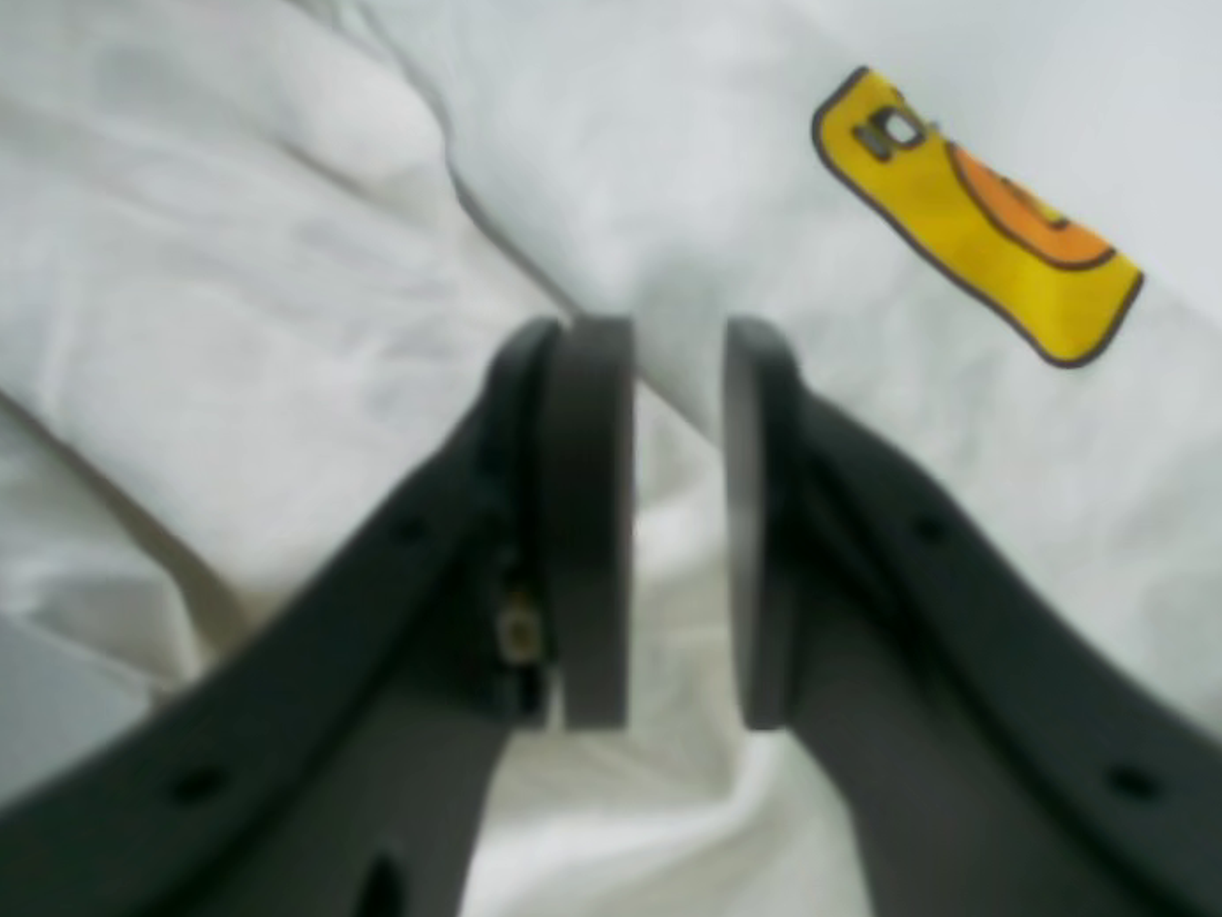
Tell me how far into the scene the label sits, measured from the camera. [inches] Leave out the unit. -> 8.4
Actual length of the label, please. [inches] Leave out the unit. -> 3.1
